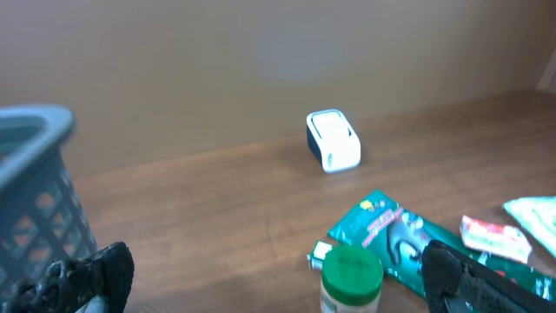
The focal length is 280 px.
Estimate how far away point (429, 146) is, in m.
0.64
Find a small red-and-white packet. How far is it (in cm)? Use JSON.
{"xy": [499, 239], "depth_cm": 38.8}
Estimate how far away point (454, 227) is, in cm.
44.5
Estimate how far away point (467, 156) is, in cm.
59.9
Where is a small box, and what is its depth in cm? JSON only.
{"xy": [333, 139], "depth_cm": 58.2}
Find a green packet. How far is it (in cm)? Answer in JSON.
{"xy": [379, 226], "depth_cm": 43.2}
